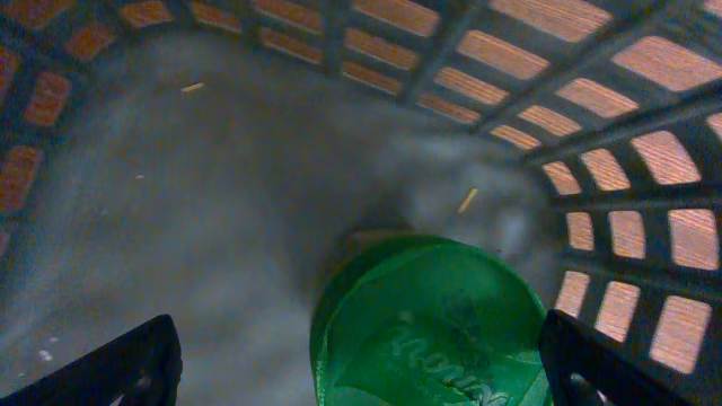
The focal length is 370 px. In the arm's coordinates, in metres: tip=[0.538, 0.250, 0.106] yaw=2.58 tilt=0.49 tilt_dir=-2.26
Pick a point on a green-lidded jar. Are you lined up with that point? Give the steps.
Green-lidded jar: pixel (430, 315)
Spot straight below the gripper: (359, 333)
Gap right in the picture ≈ 0.018 m
Gap up in the picture ≈ 0.005 m
Picture right, in the arm's axes = (cos(yaw), sin(yaw)) = (cos(2.58), sin(2.58)) = (-0.846, 0.533)
Picture up, in the arm's axes = (-sin(yaw), cos(yaw)) = (-0.533, -0.846)
Move = gap right * picture right + gap up * picture up = 0.018 * (-0.846, 0.533) + 0.005 * (-0.533, -0.846) = (-0.018, 0.005) m
Target = tip + move = (0.538, 0.250) + (-0.018, 0.005) = (0.520, 0.255) m
Length of the move = sqrt((-0.018)^2 + 0.005^2) = 0.019 m
Lined up (within 0.02 m)? 0.019 < 0.02, so yes
